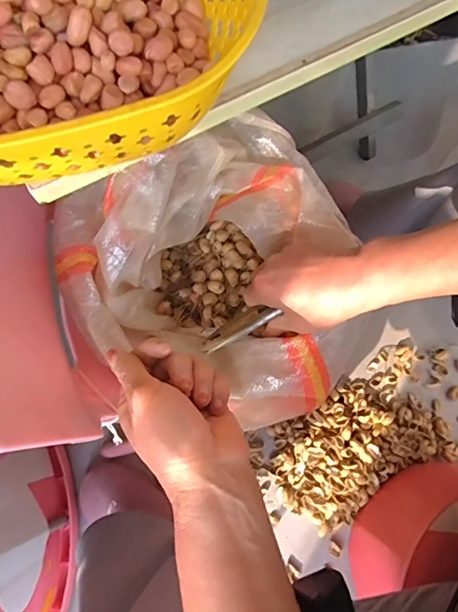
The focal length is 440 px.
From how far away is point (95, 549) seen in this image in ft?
1.639

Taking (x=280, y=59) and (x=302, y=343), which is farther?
(x=302, y=343)

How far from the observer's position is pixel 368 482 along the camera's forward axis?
2.221 ft

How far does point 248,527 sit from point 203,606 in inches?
1.80

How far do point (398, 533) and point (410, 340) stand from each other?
307 mm

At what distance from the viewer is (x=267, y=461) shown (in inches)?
27.89

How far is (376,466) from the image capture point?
0.682 meters

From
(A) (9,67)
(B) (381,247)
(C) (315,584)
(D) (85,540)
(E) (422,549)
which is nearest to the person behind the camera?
(A) (9,67)

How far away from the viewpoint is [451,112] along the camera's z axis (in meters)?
1.054

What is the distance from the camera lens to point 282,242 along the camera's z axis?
1.454ft

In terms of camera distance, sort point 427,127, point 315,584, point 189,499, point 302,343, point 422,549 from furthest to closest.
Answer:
point 427,127
point 422,549
point 302,343
point 315,584
point 189,499

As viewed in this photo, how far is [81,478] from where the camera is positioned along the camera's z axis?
0.696m

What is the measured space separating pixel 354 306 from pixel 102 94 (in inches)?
8.92

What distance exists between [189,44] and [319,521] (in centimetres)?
66.6

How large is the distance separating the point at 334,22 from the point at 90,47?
0.157 metres

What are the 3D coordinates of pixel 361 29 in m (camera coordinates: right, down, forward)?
(0.084, -0.175, 0.282)

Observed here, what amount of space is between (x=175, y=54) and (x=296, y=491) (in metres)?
0.633

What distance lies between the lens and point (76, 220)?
14.23 inches

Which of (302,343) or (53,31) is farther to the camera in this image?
(302,343)

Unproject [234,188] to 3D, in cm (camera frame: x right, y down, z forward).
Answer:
(0.5, -11.2, 42.3)

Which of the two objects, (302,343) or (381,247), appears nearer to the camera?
(381,247)

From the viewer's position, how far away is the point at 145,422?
0.275 metres

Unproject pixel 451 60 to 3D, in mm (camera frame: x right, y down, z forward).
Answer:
(440, -486, 880)
